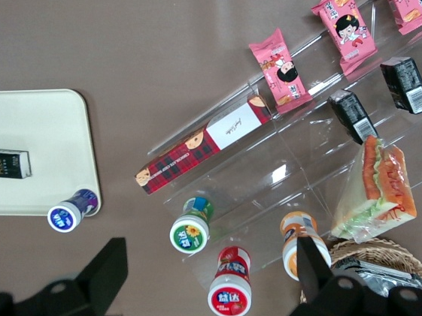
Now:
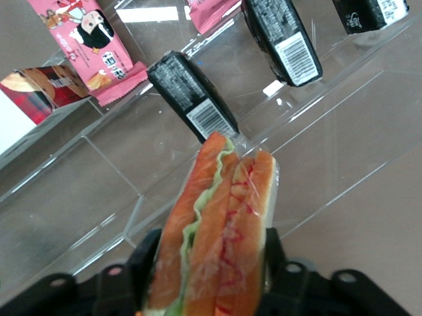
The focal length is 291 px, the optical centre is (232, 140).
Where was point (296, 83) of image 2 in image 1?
[415, 112]
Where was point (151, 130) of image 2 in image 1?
[296, 130]
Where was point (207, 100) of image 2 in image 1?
[365, 118]
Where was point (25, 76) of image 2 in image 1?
[261, 98]
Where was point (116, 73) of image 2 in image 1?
[295, 96]
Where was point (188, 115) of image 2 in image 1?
[354, 125]
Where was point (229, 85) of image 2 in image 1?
hidden
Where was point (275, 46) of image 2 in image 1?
[406, 92]
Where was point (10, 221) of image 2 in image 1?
[198, 181]
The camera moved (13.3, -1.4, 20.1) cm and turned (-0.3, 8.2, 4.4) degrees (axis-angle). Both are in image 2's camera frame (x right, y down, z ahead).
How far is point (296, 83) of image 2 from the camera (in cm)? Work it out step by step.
In image 1: (415, 112)
Lens distortion: small
With the camera's turn undone = (415, 112) rotated by (0.3, -8.2, -4.4) degrees = (359, 101)
Shift in x = 359 - 296 = 63 px
Pixels from centre = 359 - 232 = 127 px
Depth = (focal length × move right - pixels from centre × move ahead) / shift = (291 × 13.3 - 127 × 20.1) / 63 = (3870.3 - 2552.7) / 63 = 1317.6 / 63 = 20.9 cm
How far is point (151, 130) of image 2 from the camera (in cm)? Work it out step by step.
In image 1: (296, 130)
Lens distortion: small
With the camera's turn undone = (296, 130) rotated by (0.3, -8.2, -4.4) degrees = (252, 125)
Shift in x = 252 - 151 = 101 px
Pixels from centre = 252 - 232 = 20 px
Depth = (focal length × move right - pixels from centre × move ahead) / shift = (291 × 13.3 - 20 × 20.1) / 101 = (3870.3 - 402) / 101 = 3468.3 / 101 = 34.3 cm
